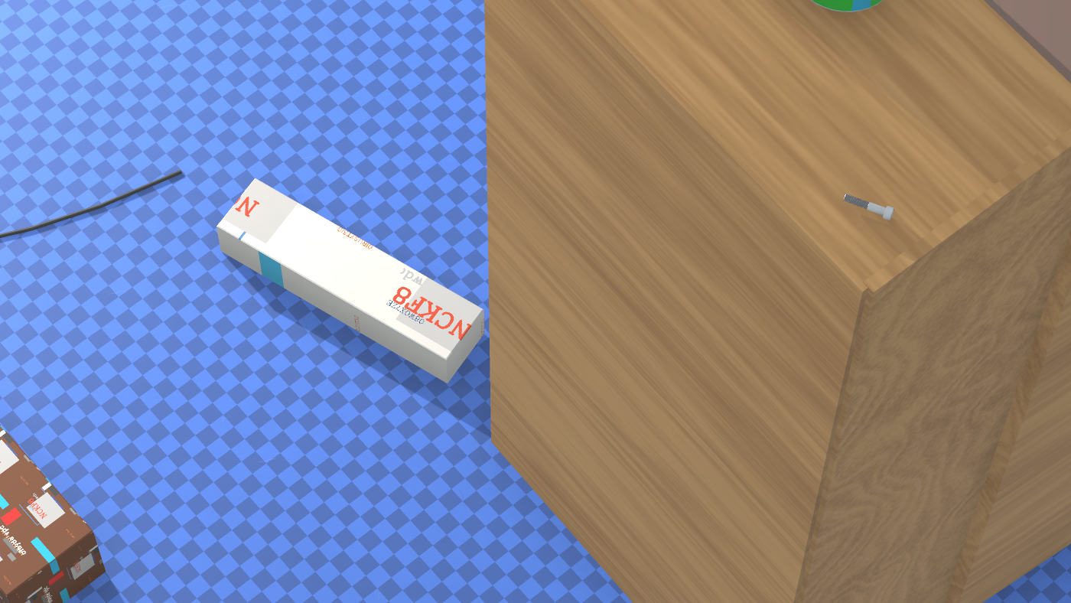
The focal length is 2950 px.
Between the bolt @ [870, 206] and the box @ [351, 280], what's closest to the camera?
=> The bolt.
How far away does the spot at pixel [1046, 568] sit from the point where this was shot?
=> Around 199 centimetres.
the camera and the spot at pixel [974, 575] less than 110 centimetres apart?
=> No.
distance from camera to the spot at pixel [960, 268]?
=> Around 144 centimetres.
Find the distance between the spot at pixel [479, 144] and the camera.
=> Around 215 centimetres.
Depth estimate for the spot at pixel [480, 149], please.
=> Around 214 centimetres.
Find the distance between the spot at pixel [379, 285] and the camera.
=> Around 205 centimetres.
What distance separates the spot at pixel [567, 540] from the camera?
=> Around 200 centimetres.
